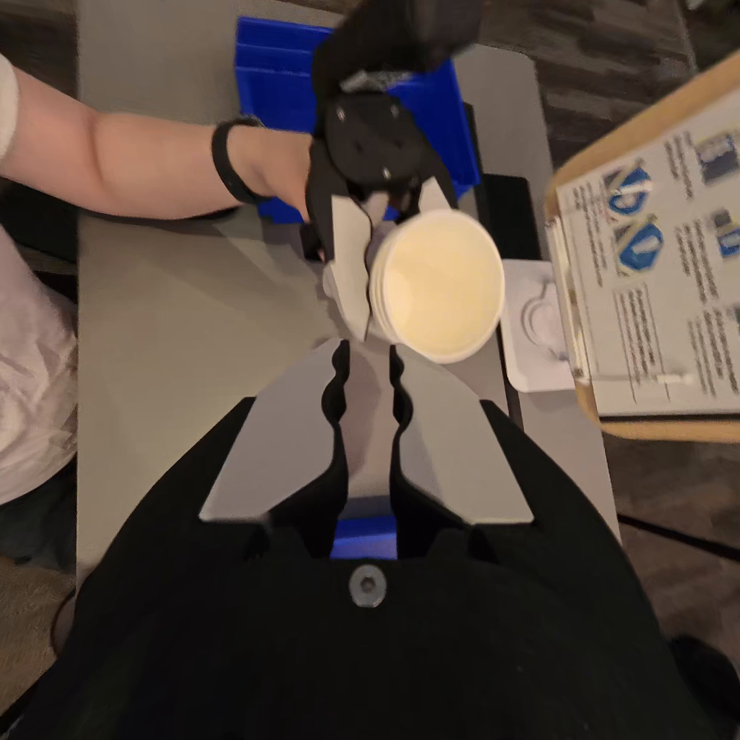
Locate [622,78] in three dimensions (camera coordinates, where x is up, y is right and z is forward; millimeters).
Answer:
(1730, 1501, 1844)

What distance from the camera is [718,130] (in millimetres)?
287

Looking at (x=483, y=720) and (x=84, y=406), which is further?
(x=84, y=406)

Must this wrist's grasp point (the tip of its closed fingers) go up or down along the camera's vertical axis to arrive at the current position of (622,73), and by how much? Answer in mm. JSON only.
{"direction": "up", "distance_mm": 1759}

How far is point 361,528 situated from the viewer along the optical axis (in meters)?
0.36

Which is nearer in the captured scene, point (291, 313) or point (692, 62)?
point (291, 313)

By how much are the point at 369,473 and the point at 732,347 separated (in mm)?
399

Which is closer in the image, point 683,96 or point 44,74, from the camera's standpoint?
point 683,96

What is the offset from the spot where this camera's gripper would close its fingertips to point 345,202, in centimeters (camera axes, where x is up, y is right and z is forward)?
(9.9, -1.6, 6.0)

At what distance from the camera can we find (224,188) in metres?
0.31

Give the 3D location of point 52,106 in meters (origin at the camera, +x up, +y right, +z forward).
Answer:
(0.242, -0.293, 0.286)

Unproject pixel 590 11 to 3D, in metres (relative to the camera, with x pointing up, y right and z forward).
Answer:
(2.145, 1.321, 1.859)

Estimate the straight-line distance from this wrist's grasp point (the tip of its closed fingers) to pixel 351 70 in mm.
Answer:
158

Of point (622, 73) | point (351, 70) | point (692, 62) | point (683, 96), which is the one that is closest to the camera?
point (351, 70)

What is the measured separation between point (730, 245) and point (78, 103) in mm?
636

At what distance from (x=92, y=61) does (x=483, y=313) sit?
61.6cm

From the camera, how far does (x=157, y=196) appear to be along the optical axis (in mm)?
326

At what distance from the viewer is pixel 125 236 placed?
0.40 metres

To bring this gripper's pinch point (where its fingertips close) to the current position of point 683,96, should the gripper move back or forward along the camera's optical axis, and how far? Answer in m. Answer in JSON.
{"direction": "forward", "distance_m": 0.162}

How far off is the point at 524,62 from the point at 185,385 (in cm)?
85.7

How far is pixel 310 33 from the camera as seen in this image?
1.295 feet

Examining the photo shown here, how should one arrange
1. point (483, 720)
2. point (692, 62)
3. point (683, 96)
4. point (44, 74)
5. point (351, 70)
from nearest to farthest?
point (483, 720)
point (351, 70)
point (683, 96)
point (44, 74)
point (692, 62)

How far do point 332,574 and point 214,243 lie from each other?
0.47 m

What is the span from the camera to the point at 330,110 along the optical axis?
19.1 cm

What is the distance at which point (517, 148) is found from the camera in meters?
0.58

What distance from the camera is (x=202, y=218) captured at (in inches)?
16.67

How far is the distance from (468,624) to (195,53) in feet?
2.28
